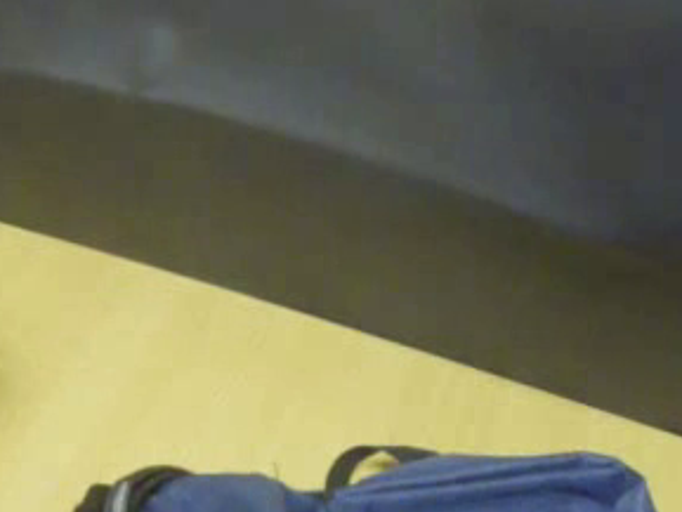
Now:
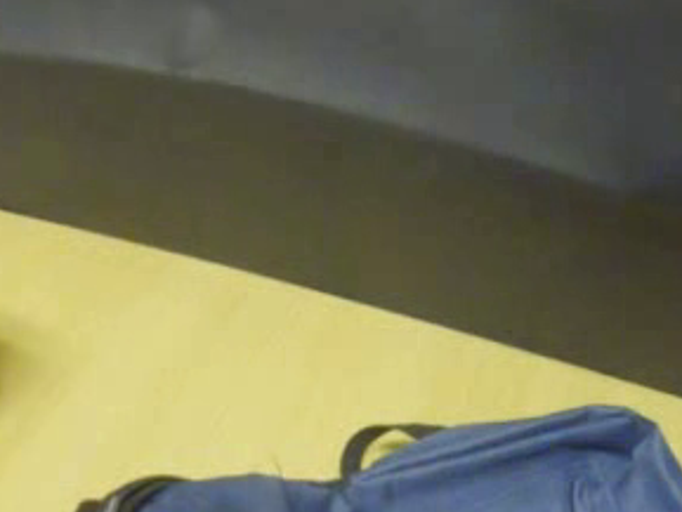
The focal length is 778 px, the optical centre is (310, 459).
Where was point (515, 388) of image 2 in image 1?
[485, 414]
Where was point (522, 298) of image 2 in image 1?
[493, 328]
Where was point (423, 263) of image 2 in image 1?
[393, 289]
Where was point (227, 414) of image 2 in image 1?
[189, 442]
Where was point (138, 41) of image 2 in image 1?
[102, 56]
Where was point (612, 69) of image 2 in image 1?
[596, 105]
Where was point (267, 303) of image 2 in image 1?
[235, 322]
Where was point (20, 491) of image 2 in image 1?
out of view
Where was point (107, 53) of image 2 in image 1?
[72, 66]
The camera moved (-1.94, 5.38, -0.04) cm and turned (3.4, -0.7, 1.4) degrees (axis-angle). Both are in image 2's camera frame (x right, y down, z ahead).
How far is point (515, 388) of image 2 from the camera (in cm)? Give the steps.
Match in image 1: (485, 414)
Lens distortion: too large to triangulate
Depth by eye ≈ 53.9 cm
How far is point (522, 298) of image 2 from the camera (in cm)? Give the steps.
Match in image 1: (493, 328)
Lens distortion: too large to triangulate
Depth by eye ≈ 52.4 cm
